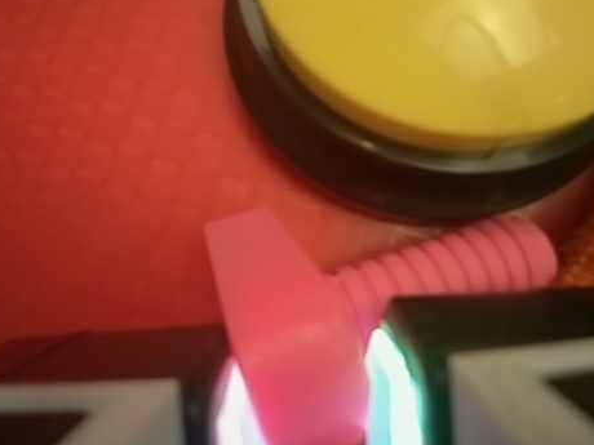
Seen from the camera, the spot at pixel <110, 256> lies at a depth of 9.5 cm.
Seen from the camera, the spot at pixel <83, 279> lies at a depth of 9.5 cm.
Seen from the camera, the spot at pixel <149, 199> lies at a depth of 9.6 cm.
Seen from the camera, the spot at pixel <129, 112> lies at a depth of 9.9 cm.
Seen from the camera, the spot at pixel <328, 38> lies at a depth of 6.0 cm.
Seen from the camera, the spot at pixel <519, 17> lies at a depth of 5.6 cm.
Looking through the camera, the spot at pixel <300, 124> is about 7.3 cm away.
